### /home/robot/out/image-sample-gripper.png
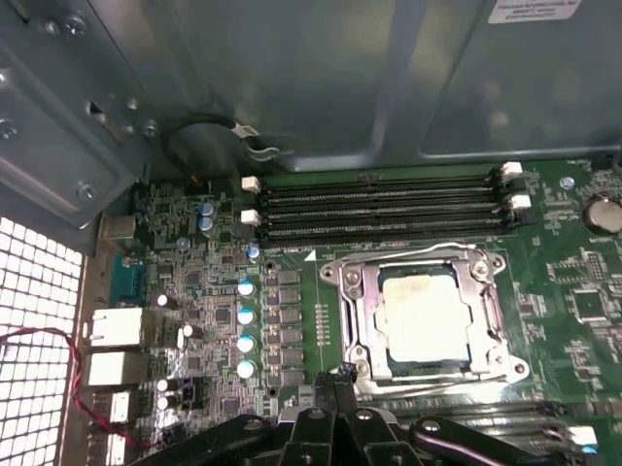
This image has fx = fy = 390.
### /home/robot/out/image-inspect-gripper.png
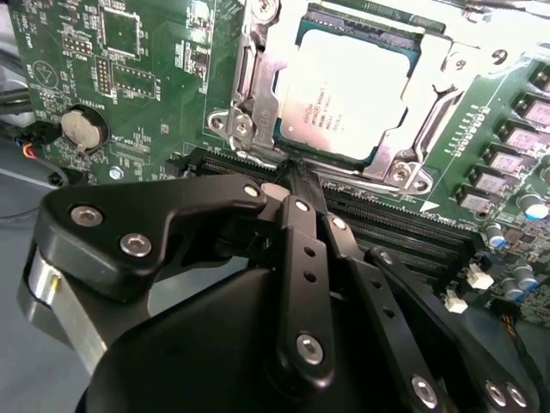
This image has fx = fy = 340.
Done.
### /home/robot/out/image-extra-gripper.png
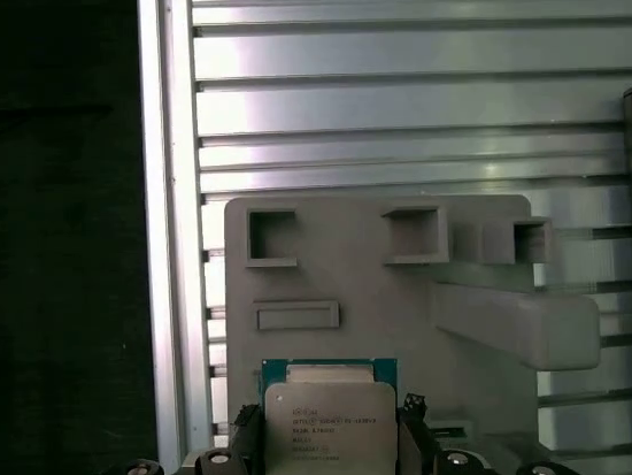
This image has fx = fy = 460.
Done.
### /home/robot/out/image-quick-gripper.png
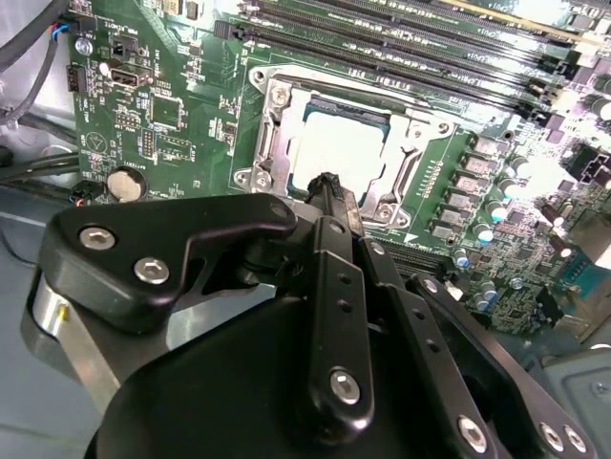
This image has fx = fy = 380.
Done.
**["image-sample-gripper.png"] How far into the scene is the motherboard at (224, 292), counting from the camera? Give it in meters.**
0.214 metres

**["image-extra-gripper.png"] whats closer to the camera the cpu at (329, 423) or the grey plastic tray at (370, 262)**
The cpu

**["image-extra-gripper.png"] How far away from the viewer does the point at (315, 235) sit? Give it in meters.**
0.316 metres

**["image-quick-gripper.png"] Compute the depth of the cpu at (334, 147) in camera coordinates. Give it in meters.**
0.193 metres

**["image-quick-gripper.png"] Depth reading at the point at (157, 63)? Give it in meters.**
0.188 metres

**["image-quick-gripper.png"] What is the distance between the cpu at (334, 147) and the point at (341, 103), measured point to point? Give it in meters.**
0.022 metres

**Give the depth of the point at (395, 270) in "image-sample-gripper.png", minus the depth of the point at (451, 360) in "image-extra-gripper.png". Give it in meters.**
-0.108 metres

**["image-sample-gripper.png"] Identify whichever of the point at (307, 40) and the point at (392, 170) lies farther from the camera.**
The point at (392, 170)

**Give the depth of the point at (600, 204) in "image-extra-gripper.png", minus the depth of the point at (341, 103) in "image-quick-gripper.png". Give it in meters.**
0.157 metres

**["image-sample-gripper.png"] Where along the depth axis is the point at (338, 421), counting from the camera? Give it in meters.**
0.115 metres

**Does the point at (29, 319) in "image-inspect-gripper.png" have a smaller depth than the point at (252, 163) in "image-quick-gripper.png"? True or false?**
True

